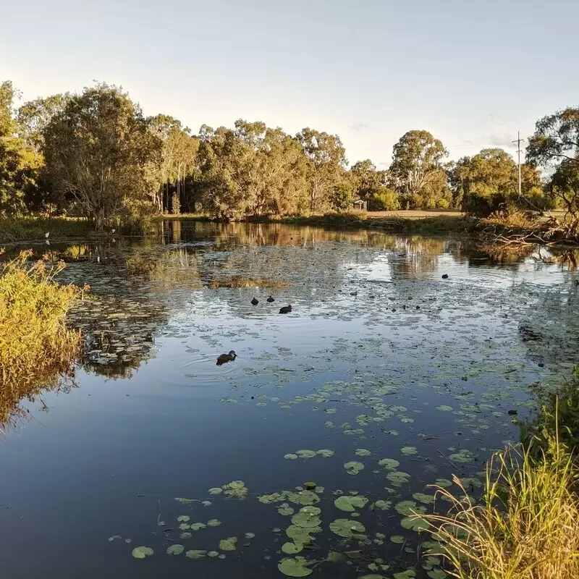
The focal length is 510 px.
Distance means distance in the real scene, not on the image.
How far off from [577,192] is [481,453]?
3564cm

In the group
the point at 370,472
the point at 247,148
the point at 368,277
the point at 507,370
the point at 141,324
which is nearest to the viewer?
the point at 370,472

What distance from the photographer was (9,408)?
853 centimetres

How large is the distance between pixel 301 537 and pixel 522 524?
2089 millimetres

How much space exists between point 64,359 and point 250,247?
1047 inches

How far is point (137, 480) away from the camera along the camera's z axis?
6.28 meters

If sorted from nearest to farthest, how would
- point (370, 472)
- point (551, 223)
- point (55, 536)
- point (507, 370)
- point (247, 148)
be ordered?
1. point (55, 536)
2. point (370, 472)
3. point (507, 370)
4. point (551, 223)
5. point (247, 148)

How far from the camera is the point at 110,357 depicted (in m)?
11.0

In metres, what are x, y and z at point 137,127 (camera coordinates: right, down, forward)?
(-13.21, -14.16, 44.78)

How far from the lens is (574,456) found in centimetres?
482

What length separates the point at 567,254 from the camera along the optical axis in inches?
1256

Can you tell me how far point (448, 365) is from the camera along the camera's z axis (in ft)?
33.7

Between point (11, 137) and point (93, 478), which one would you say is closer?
point (93, 478)

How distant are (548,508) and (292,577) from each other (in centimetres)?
222

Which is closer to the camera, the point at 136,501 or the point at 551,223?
the point at 136,501

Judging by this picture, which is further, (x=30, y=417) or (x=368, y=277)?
(x=368, y=277)

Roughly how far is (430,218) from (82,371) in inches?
2114

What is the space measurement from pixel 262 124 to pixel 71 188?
3887 centimetres

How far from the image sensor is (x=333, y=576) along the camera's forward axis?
4555mm

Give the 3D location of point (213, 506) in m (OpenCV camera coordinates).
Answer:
(-0.84, 2.39, 5.66)

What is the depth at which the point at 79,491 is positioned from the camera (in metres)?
6.09

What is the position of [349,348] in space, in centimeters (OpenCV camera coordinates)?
(134, 133, 1156)

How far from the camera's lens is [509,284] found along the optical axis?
20.7 m
